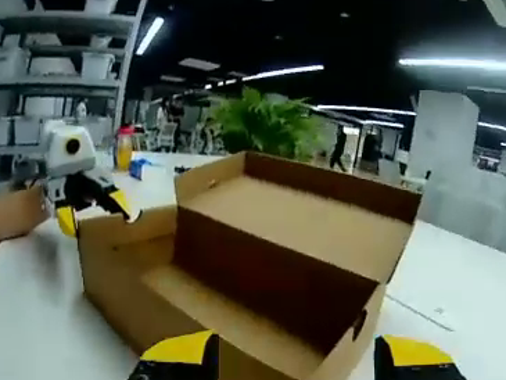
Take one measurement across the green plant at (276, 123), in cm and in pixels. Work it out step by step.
Physical size ~ 32.6 cm
Endpoints: (212, 116), (318, 129)
Size in the image = sqrt((318 - 212)**2 + (129 - 116)**2) = 107 px
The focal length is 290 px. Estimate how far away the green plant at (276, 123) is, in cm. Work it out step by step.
Depth = focal length * physical size / size in the image = 290 * 32.6 / 107 = 88.4 cm
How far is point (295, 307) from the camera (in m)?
0.298
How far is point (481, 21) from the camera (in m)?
1.970
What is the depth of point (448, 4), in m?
1.969
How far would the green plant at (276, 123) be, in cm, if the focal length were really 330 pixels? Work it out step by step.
Depth = focal length * physical size / size in the image = 330 * 32.6 / 107 = 100.5 cm
